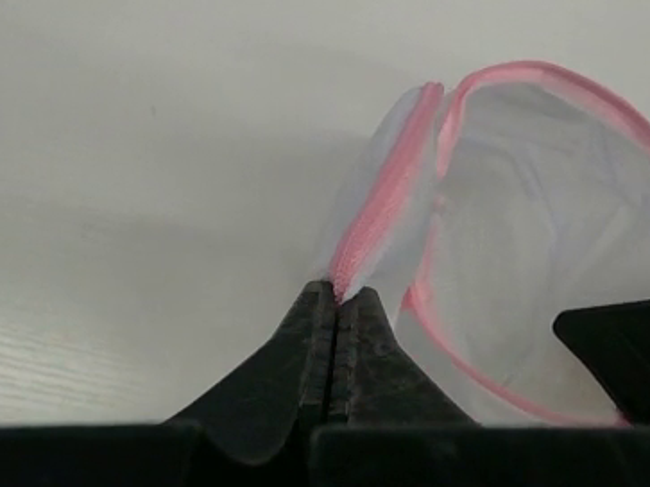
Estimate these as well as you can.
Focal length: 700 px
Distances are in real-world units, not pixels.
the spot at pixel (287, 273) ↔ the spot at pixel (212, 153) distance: 81 millimetres
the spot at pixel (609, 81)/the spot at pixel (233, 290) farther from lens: the spot at pixel (609, 81)
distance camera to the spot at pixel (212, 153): 402 millimetres
